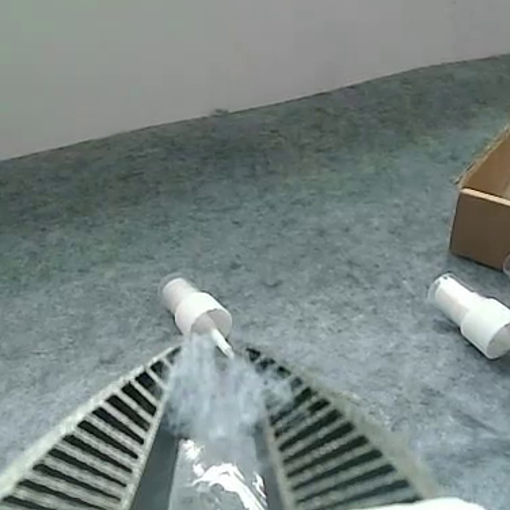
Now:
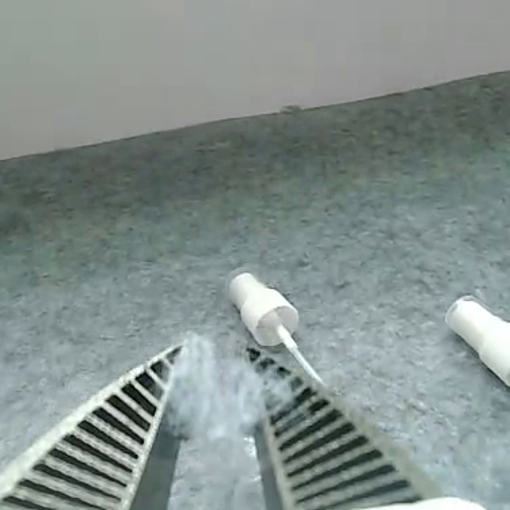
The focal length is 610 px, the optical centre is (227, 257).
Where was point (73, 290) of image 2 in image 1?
[4, 306]
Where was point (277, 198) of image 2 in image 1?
[209, 201]
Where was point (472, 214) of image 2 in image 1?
[398, 207]
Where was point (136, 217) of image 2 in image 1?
[67, 228]
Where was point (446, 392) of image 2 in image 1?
[379, 382]
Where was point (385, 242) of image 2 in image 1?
[316, 239]
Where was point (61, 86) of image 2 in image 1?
out of view
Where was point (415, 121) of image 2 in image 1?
[341, 119]
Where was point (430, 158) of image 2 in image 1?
[356, 154]
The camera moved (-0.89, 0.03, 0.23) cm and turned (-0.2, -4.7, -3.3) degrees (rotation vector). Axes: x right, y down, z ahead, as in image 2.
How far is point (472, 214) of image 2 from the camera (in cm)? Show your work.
In image 1: (398, 207)
Lens distortion: small
Without the rotation = (398, 207) rotated by (0.2, 4.7, 3.3) degrees = (456, 215)
Shift in x = 456 - 472 = -16 px
Pixels from centre = 456 - 227 = 229 px
Depth = (focal length × move right - pixels from centre × move ahead) / shift = (610 × (-0.89) - 229 × 0.23) / (-16) = (-542.9 - 52.67) / (-16) = -595.57 / (-16) = 37.2 cm
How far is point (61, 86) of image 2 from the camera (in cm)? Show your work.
In image 1: out of view, so can't triangulate
Estimated depth ≈ 43.5 cm
